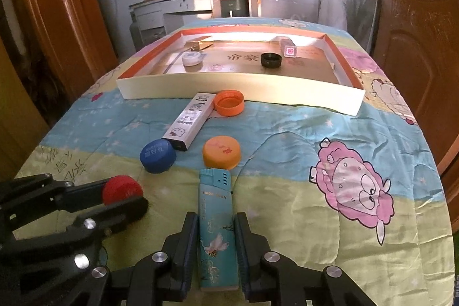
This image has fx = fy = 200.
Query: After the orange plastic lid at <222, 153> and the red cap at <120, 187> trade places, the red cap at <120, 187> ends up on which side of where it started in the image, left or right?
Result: right
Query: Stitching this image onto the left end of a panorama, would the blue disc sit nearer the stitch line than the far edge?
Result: no
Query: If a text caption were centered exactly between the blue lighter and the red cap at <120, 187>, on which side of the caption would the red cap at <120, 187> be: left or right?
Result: left
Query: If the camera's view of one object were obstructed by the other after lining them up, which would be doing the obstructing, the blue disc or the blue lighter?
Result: the blue lighter
